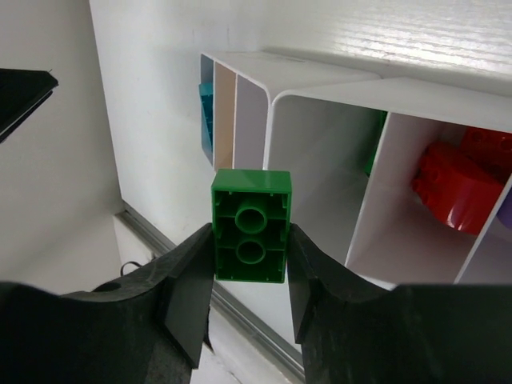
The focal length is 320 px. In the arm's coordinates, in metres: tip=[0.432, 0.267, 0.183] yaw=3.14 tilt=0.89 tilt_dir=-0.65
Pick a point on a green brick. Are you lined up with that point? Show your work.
Green brick: at (251, 200)
Going straight down, the gripper lands at: (250, 229)
Offset right in the picture ≈ 0.012 m
Offset up in the picture ≈ 0.022 m
Picture right, in the arm's axes = (cos(yaw), sin(yaw)) = (cos(3.14), sin(3.14)) = (-1.000, 0.002)
Picture up, in the arm's axes = (-sin(yaw), cos(yaw)) = (-0.002, -1.000)
Move = offset right × picture right + offset up × picture up = 0.012 × (-1.000, 0.002) + 0.022 × (-0.002, -1.000) = (-0.012, -0.022) m
New position = tip + move = (0.432, 0.267) + (-0.012, -0.022) = (0.420, 0.245) m
Distance to move = √((-0.012)² + (-0.022)²) = 0.025 m
Lined up (within 0.02 m)? 0.025 ≥ 0.02, so no
